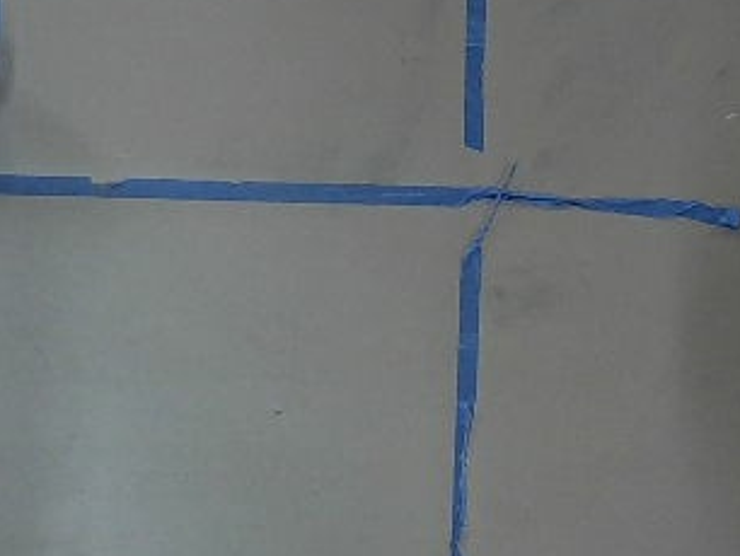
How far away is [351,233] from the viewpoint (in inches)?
21.84

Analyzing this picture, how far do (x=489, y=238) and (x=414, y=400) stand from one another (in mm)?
88

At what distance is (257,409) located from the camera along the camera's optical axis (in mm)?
556

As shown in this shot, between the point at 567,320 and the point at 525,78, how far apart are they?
12.2 centimetres

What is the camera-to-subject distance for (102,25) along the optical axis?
0.558 m

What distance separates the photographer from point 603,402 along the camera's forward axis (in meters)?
0.551

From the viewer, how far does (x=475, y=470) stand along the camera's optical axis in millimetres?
553

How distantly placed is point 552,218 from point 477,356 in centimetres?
7.7

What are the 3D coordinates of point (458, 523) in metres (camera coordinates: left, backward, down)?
(-0.043, -0.553, 0.119)

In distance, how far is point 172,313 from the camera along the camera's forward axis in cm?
55.7

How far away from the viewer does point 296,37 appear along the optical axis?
55.5 cm

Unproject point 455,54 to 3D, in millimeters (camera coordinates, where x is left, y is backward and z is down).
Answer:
(-43, -553, -111)

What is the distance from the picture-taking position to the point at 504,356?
55.2cm

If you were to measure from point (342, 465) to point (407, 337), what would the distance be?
7.0cm

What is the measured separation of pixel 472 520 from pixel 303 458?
0.289 feet

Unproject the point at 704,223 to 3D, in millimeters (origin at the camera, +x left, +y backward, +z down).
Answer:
(-166, -549, -27)

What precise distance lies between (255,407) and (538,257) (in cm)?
15.7

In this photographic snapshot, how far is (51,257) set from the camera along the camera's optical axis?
0.559 m
